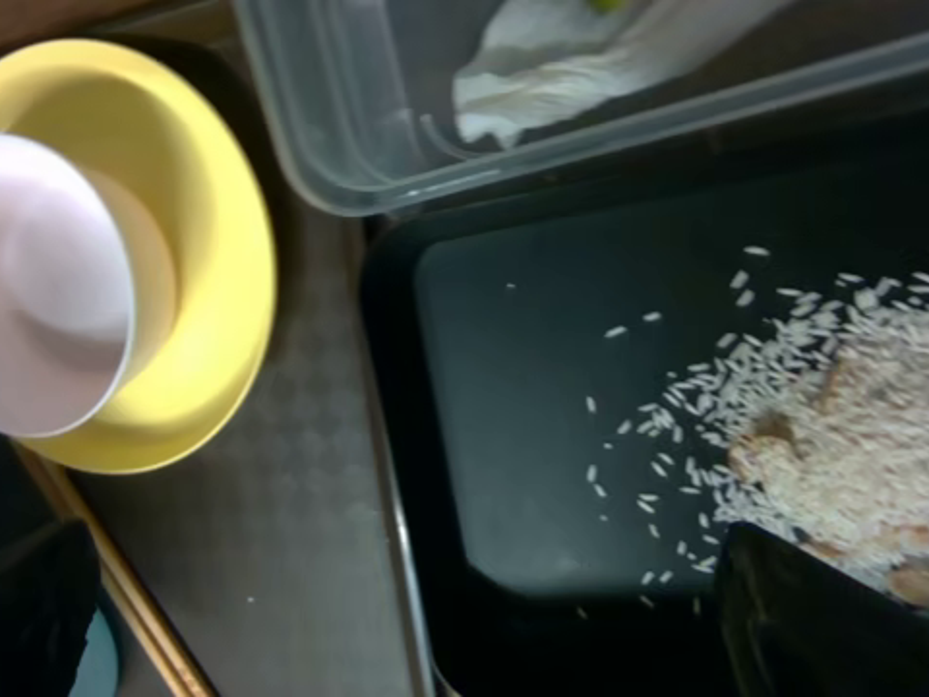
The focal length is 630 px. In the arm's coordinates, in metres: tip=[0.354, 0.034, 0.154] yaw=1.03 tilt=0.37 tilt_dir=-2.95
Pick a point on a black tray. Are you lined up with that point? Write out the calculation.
Black tray: at (521, 388)
Where the gripper would land: (505, 371)
Error right in the image ≈ 0.006 m
Error up in the image ≈ -0.007 m
Image right, in the arm's axes = (cos(yaw), sin(yaw)) = (cos(1.03), sin(1.03)) = (0.515, 0.857)
Image up, in the arm's axes = (-sin(yaw), cos(yaw)) = (-0.857, 0.515)
Move = error right × image right + error up × image up = 0.006 × (0.515, 0.857) + (-0.007) × (-0.857, 0.515) = (0.009, 0.002) m
New position = tip + move = (0.354, 0.034) + (0.009, 0.002) = (0.363, 0.036) m
Length of the move = √(0.009² + 0.002²) = 0.009 m
Lined up (within 0.02 m)? 0.009 < 0.02, so yes
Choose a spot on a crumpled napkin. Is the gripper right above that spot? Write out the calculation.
Crumpled napkin: at (562, 70)
Where the gripper would land: (505, 371)
Error right in the image ≈ 0.018 m
Error up in the image ≈ 0.106 m
Image right, in the arm's axes = (cos(yaw), sin(yaw)) = (cos(1.03), sin(1.03)) = (0.515, 0.857)
Image up, in the arm's axes = (-sin(yaw), cos(yaw)) = (-0.857, 0.515)
Move = error right × image right + error up × image up = 0.018 × (0.515, 0.857) + 0.106 × (-0.857, 0.515) = (-0.082, 0.070) m
New position = tip + move = (0.354, 0.034) + (-0.082, 0.070) = (0.272, 0.104) m
Length of the move = √((-0.082)² + 0.070²) = 0.108 m
Lined up (within 0.02 m)? 0.108 ≥ 0.02, so no
